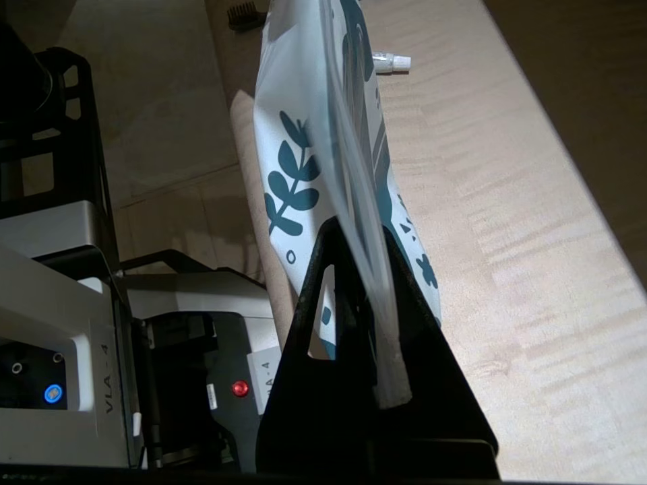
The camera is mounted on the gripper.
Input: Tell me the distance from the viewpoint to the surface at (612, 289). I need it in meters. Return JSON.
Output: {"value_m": 0.25}
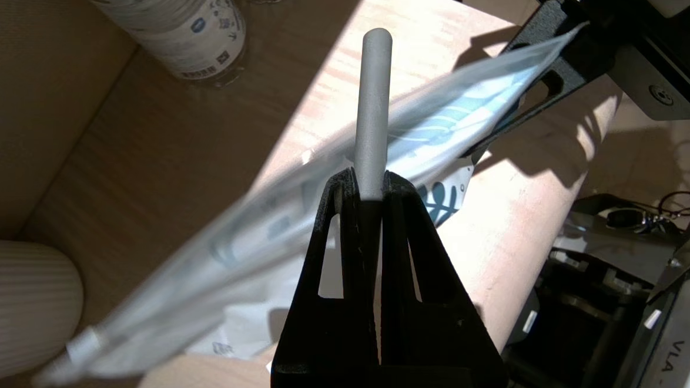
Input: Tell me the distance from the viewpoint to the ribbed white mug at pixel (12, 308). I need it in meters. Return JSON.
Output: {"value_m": 0.22}
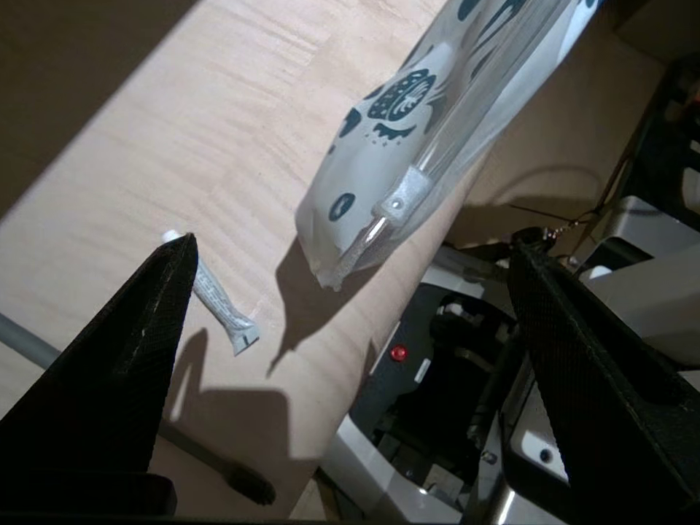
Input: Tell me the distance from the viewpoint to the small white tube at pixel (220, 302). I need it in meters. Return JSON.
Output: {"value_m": 0.24}
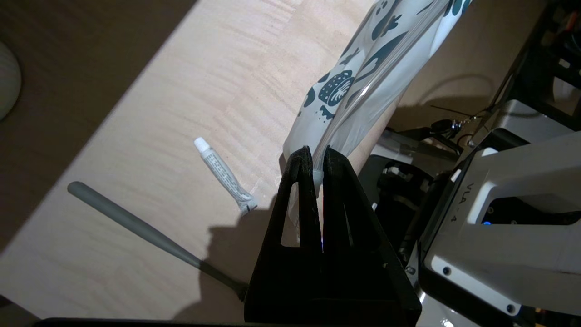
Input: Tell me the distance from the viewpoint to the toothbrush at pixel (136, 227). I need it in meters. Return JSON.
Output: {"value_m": 0.23}
